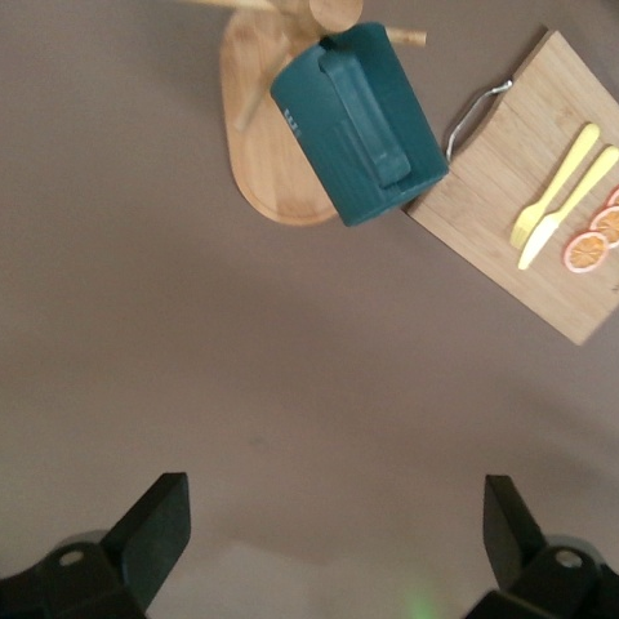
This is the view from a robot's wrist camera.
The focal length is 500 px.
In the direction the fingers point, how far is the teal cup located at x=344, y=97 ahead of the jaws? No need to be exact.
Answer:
11 cm
